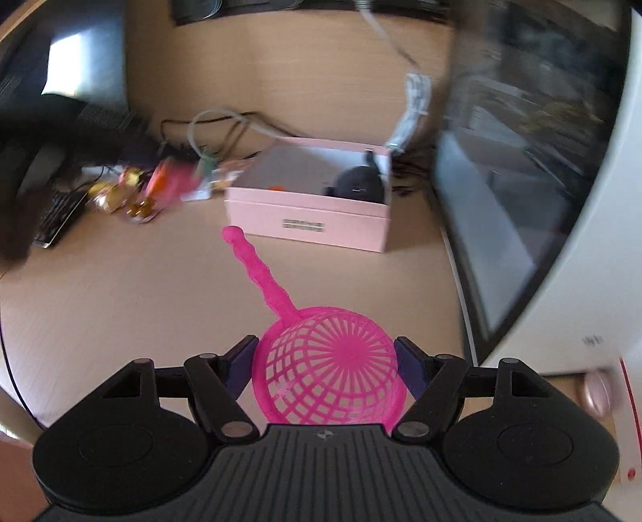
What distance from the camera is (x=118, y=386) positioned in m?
0.065

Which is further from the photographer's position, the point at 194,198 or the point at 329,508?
the point at 194,198

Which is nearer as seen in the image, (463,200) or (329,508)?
(329,508)

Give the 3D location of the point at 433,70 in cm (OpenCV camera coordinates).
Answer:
(18.0, -33.5, 40.3)

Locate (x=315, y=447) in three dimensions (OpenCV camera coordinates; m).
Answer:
(-0.002, 0.035, 0.051)

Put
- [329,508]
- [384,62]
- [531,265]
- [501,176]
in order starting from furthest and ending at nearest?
[384,62] → [501,176] → [531,265] → [329,508]

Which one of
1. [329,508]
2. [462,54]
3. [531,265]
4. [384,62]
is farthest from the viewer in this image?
[384,62]

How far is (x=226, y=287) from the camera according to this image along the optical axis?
31.8 cm

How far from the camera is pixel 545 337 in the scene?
17.6 centimetres

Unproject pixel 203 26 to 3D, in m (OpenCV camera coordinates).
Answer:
(-0.227, -0.444, 0.376)

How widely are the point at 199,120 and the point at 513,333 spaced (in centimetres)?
61.7

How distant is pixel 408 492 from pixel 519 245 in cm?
21.7

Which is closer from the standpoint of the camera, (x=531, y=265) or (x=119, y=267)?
(x=531, y=265)

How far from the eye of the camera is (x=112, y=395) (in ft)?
0.201

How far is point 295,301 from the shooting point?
0.309m

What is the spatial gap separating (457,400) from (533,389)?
24 millimetres

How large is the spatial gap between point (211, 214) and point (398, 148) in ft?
1.087

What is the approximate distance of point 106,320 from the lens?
0.890ft

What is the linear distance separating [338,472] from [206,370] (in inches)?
2.12

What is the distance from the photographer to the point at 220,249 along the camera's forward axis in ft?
1.191

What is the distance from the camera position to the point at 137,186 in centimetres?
45.7

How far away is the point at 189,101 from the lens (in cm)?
48.5

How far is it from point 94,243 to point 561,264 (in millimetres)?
555
